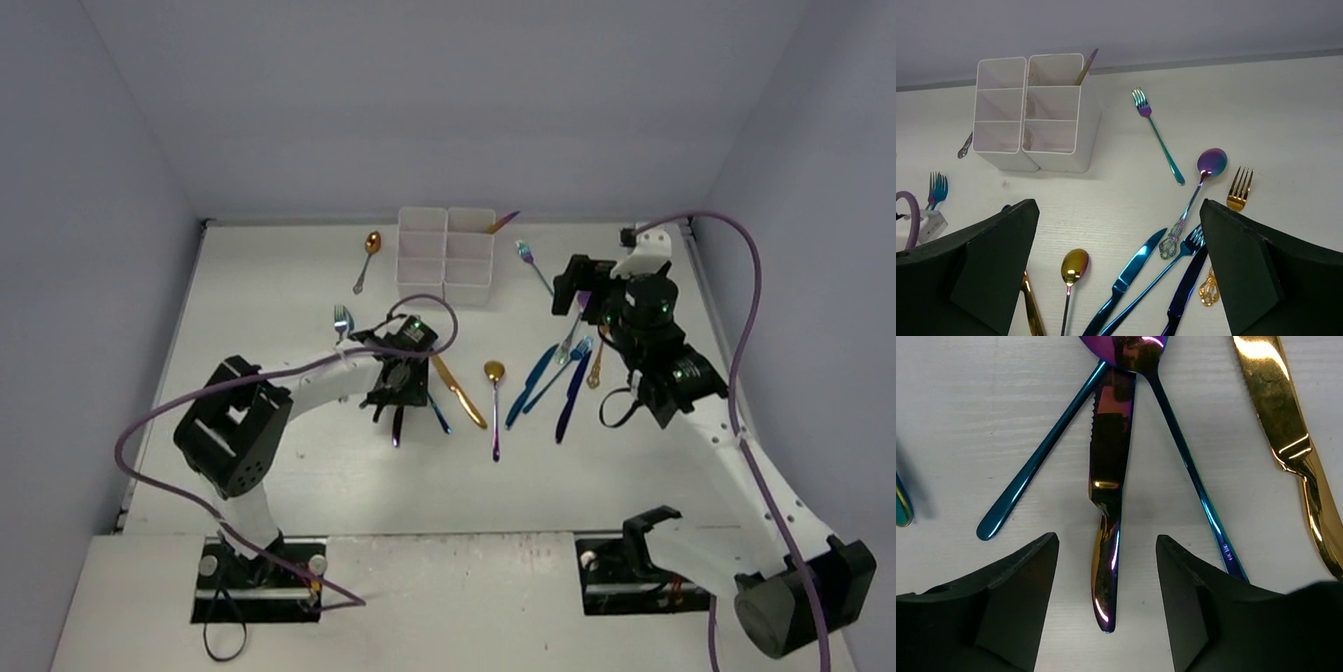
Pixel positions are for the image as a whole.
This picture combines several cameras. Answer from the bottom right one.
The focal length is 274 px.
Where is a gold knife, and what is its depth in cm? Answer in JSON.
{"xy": [1294, 440], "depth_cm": 13.8}
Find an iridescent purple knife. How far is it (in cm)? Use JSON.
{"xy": [1106, 511], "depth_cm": 15.3}
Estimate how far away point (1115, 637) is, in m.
0.203
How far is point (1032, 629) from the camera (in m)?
0.107
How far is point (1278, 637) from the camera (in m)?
0.043
